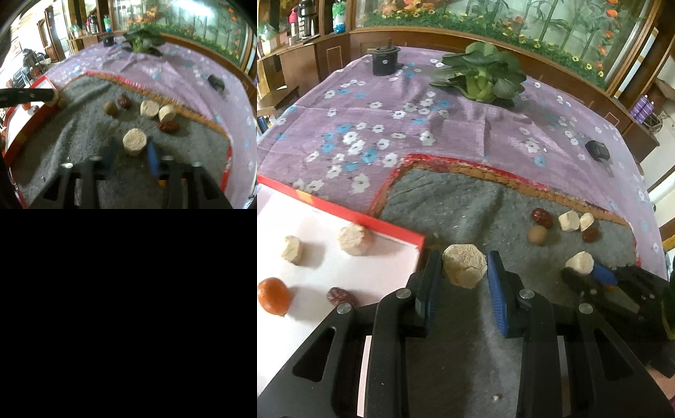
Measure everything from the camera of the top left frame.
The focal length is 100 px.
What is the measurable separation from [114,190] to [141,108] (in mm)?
120

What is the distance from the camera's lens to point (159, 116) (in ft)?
0.46

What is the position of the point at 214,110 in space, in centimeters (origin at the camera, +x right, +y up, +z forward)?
(18.3, 0.8, 15.5)

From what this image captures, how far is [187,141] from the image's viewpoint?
4.81 inches

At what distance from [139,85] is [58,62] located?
3.93 meters

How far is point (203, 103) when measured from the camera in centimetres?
15.7

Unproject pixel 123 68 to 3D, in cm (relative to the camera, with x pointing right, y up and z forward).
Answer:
(-1.6, 12.5, 24.7)

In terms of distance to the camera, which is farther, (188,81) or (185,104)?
(188,81)

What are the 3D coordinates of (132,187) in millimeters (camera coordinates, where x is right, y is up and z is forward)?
(3, -89, 95)

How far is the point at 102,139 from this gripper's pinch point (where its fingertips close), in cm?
3.9

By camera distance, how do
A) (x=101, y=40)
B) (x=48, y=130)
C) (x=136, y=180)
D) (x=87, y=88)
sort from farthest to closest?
(x=101, y=40) > (x=87, y=88) > (x=48, y=130) > (x=136, y=180)

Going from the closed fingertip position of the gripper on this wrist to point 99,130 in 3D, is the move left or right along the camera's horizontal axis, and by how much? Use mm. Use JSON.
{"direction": "left", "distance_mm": 46}

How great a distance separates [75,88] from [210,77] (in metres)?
0.37

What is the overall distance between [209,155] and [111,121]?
0.529ft

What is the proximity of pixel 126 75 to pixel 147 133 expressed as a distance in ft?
0.49

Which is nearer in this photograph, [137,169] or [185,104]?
[137,169]

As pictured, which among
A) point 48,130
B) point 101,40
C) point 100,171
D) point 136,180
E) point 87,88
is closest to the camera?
point 100,171

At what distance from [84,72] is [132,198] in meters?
0.32

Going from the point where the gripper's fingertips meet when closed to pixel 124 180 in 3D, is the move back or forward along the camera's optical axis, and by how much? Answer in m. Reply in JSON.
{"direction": "back", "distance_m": 0.028}

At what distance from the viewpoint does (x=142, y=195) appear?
8.8 centimetres

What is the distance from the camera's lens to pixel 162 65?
25.1 cm

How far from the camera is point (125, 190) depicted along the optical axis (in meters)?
0.09

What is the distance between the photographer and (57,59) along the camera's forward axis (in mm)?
2510

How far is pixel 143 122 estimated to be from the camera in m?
0.15

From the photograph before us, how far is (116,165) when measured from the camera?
11.3 centimetres

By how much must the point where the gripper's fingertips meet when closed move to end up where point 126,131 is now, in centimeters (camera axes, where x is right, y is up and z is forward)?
(-0.5, 1.2, 1.1)

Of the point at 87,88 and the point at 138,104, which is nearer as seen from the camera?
the point at 138,104
